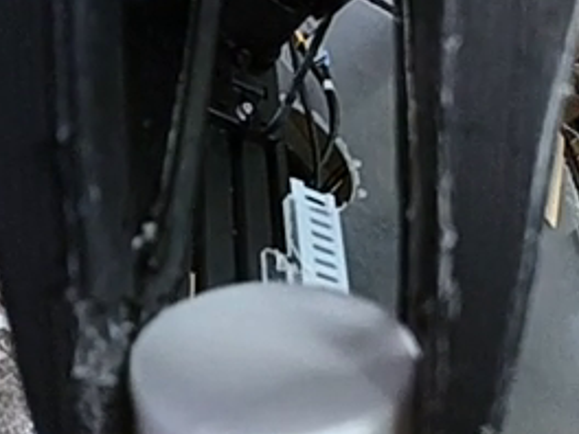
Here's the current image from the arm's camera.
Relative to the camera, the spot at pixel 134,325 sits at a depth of 2.4 inches.
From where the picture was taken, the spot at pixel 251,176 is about 19.5 inches away.
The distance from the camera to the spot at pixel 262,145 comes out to 20.5 inches.
